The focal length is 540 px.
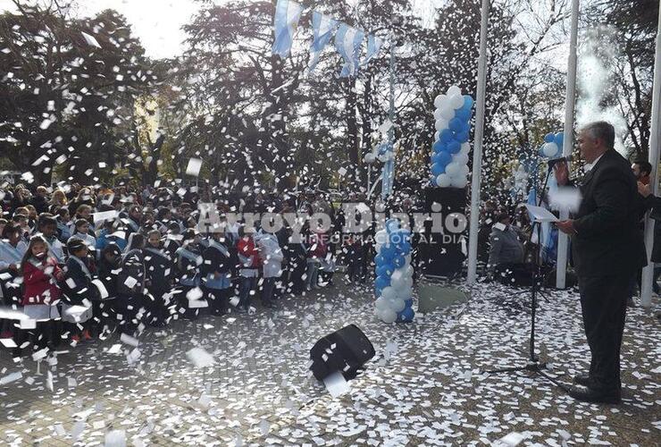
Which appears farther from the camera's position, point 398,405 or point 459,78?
point 459,78

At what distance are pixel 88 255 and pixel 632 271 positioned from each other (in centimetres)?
714

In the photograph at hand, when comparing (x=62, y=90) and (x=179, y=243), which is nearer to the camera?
(x=179, y=243)

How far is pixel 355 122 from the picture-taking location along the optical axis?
21562 mm

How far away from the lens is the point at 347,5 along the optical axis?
68.3 ft

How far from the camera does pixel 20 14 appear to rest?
2408 cm

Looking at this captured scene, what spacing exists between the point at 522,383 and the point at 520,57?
65.0ft

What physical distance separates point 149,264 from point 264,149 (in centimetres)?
1330

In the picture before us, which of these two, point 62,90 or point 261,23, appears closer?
point 261,23

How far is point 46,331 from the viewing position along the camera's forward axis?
23.6 ft

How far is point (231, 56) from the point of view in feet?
72.4

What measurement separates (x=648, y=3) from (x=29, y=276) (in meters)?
15.6

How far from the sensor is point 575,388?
4.32 metres

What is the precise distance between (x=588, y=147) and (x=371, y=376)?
9.00ft

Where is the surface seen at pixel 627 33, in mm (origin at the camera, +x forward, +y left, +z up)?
(17172, -9519, 6083)

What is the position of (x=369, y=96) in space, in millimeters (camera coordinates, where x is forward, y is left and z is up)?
(20906, -1516, 4967)

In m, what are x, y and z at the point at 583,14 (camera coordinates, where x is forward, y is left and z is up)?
(18.08, -8.54, 7.04)

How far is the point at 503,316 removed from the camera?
763 centimetres

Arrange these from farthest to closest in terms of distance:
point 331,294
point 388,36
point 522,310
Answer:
point 388,36 > point 331,294 > point 522,310

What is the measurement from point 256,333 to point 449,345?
3.29m

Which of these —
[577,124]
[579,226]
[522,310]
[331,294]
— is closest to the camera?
[579,226]

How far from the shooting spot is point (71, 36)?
22.6 meters

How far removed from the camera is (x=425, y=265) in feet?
40.2
